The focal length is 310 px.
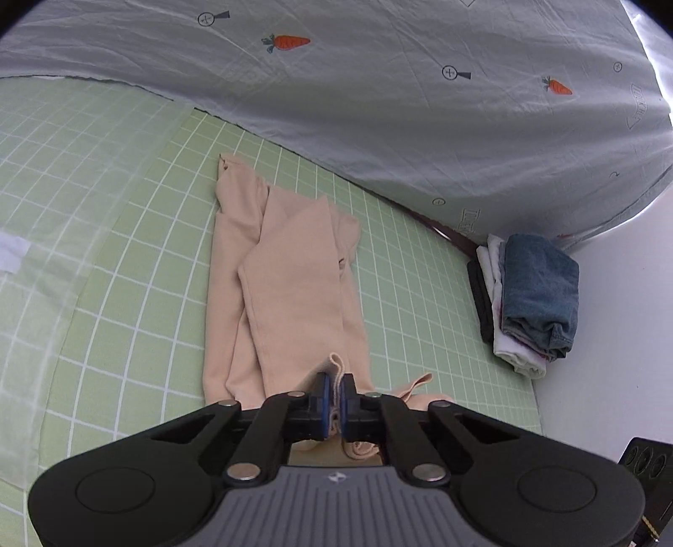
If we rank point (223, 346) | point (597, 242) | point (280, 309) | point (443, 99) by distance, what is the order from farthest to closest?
point (597, 242), point (443, 99), point (280, 309), point (223, 346)

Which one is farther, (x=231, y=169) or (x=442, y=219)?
(x=442, y=219)

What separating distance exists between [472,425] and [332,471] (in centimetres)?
4.7

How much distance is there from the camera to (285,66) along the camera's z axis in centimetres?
39.9

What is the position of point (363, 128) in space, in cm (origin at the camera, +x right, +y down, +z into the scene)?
(5.1, -33.1, 51.7)

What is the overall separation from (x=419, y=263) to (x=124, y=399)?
0.553 metres

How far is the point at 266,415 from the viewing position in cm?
8.7

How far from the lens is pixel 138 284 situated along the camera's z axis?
260 mm

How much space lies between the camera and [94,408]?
0.188 metres

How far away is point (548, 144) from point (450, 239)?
0.371m

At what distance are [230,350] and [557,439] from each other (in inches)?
32.50

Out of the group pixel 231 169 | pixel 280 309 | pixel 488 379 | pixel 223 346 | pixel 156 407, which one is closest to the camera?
pixel 156 407

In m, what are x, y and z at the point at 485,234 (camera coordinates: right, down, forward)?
(0.391, -0.190, 0.741)

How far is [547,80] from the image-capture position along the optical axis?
1.194 feet

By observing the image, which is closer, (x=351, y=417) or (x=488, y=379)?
(x=351, y=417)

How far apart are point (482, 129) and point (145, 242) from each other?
1.933 ft

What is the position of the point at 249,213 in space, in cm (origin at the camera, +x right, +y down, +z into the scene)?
(-10.3, -11.2, 35.5)

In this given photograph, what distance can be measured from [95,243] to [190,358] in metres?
0.157

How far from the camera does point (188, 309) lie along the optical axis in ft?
0.932

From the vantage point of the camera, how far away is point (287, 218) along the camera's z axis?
1.299ft

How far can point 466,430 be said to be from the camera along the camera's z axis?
0.075 metres

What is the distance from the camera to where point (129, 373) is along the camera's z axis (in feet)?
0.728

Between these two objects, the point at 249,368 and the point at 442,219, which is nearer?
the point at 249,368
